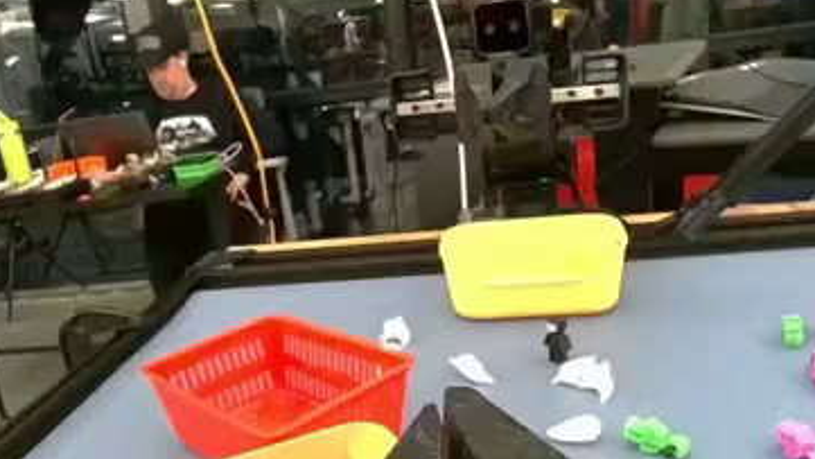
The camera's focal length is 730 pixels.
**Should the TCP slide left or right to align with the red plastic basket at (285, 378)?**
Left.

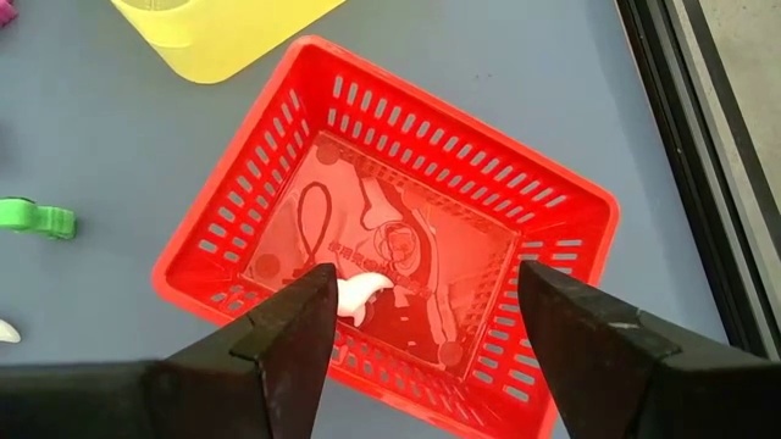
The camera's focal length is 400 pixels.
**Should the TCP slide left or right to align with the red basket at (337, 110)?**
Left.

